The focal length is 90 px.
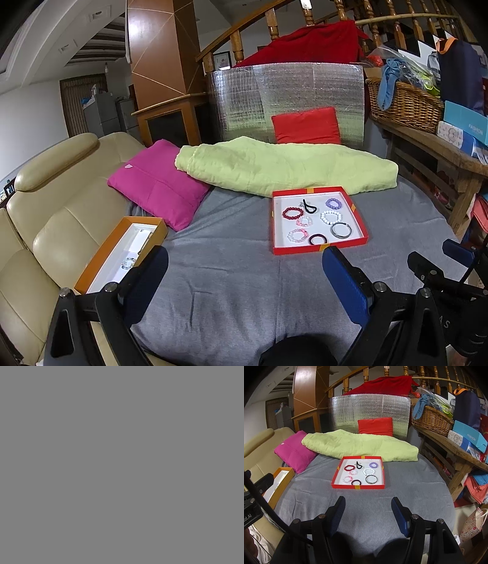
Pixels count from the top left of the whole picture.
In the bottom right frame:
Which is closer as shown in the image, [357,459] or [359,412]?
[357,459]

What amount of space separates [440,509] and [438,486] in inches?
6.39

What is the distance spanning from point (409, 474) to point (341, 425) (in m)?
1.030

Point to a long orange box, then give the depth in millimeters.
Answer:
(288,475), 471 millimeters

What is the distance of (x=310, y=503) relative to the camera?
370 millimetres

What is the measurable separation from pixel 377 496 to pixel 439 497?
1.143 ft

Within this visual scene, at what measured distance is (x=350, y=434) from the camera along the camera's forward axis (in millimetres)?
836

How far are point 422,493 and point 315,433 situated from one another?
34.30 inches

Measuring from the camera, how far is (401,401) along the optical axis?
2.544 ft

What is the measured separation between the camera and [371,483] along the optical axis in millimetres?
465

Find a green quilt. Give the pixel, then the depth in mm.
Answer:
(358, 445), 646 mm

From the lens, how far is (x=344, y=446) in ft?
2.071

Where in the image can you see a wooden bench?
(457,456)

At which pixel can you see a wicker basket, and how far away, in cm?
[431,420], 54.8 cm

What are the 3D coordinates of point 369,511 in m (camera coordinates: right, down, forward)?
(0.006, 0.153, 0.354)

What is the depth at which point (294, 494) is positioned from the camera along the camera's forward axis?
1.326ft

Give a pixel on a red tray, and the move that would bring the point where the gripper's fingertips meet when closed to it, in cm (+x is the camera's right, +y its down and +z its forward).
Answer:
[335,478], offset (-17.8, -1.0, 37.0)

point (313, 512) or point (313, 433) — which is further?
point (313, 433)

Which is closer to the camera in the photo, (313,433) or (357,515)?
(357,515)

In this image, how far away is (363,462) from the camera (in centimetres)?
61.9

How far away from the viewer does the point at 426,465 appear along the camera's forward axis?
23.49 inches

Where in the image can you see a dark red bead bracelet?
[349,467]

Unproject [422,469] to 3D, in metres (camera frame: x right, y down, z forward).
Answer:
(0.377, -0.024, 0.568)
